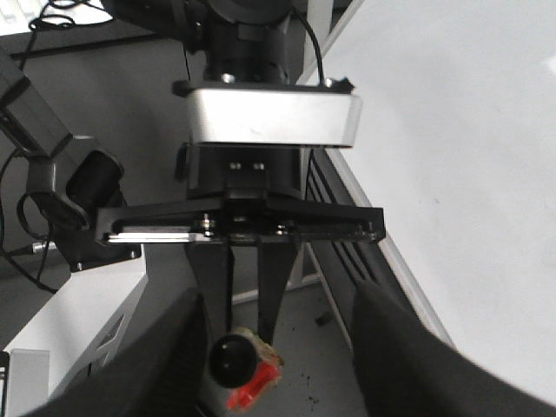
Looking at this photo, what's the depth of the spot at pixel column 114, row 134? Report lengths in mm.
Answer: 1045 millimetres from the camera.
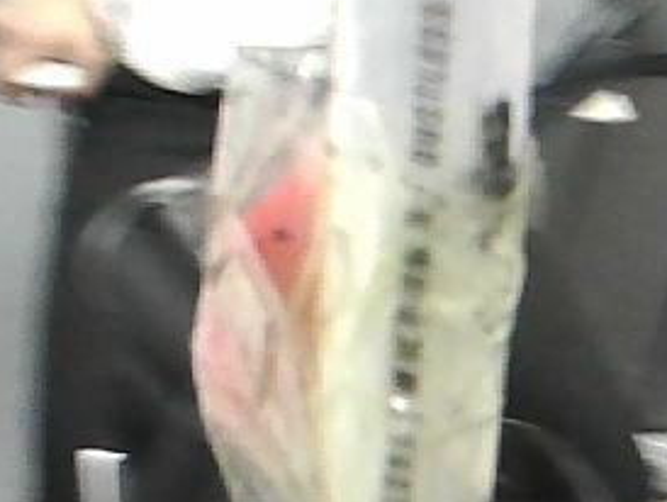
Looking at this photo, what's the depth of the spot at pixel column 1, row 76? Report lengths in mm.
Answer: 1008 millimetres from the camera.
